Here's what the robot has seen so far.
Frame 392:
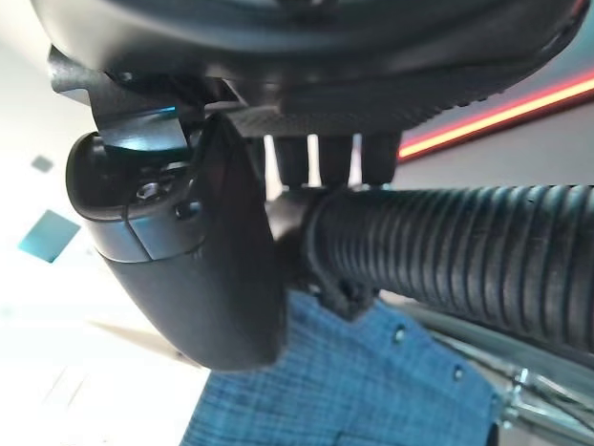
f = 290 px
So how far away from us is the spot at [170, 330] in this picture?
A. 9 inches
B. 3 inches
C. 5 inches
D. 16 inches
B
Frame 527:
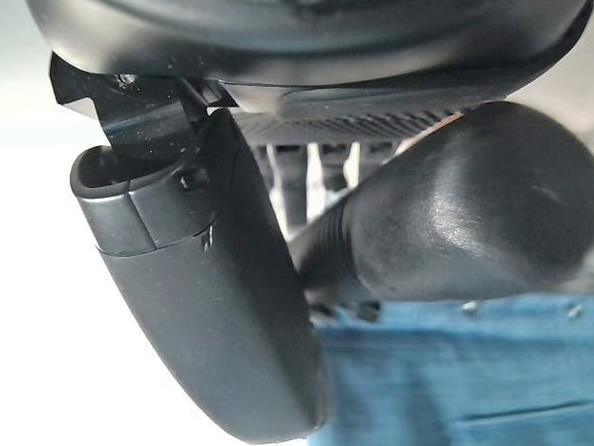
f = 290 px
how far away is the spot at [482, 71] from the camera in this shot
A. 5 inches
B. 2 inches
B
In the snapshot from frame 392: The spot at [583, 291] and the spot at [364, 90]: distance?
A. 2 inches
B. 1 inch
A
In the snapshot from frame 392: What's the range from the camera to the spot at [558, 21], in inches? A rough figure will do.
2 inches
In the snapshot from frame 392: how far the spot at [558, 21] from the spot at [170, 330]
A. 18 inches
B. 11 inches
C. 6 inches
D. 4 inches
D
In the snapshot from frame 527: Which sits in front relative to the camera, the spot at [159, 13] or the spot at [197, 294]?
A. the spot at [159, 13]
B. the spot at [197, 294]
A
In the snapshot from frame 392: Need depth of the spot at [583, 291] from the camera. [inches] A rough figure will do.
2 inches
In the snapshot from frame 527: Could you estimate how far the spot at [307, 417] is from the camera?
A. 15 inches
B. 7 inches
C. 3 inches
C
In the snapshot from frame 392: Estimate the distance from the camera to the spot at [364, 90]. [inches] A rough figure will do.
2 inches
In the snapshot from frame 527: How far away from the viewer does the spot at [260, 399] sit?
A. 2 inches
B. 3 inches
B
